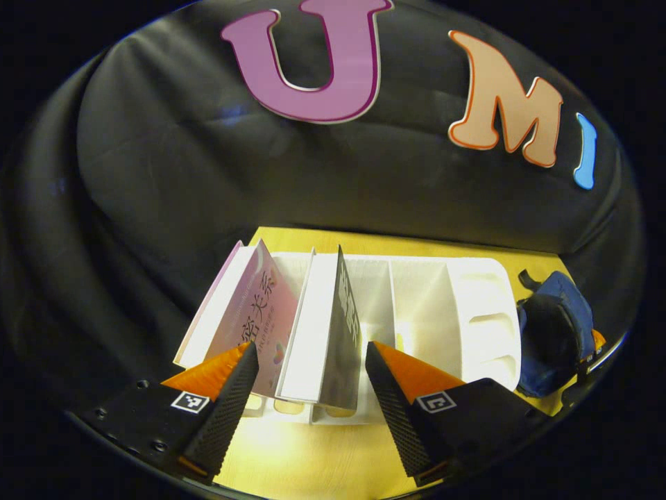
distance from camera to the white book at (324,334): 6 inches.
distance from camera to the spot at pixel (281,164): 15 inches.
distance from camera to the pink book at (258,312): 8 inches.
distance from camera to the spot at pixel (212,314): 6 inches.
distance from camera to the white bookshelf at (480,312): 9 inches.
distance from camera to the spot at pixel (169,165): 13 inches.
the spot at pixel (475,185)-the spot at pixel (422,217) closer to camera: The spot at pixel (475,185).
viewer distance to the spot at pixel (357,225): 20 inches.
